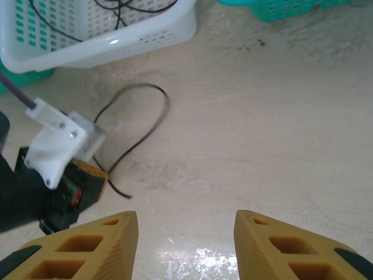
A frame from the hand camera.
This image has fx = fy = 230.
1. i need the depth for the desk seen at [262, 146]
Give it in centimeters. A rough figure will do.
~26 cm
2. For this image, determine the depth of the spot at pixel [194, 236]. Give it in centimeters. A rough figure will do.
~29 cm
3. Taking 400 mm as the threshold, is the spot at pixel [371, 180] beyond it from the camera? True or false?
false
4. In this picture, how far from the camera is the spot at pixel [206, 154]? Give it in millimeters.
~286 mm
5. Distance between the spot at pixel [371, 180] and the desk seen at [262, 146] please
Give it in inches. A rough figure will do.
~4 in
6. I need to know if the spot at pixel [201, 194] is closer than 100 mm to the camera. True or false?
false
